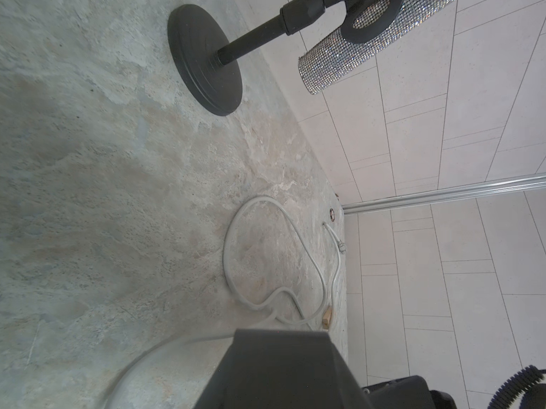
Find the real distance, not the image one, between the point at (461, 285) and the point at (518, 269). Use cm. 14.5
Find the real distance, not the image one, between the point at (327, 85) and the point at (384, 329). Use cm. 74.2
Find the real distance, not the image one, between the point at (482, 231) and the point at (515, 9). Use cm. 55.7
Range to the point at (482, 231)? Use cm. 70.7
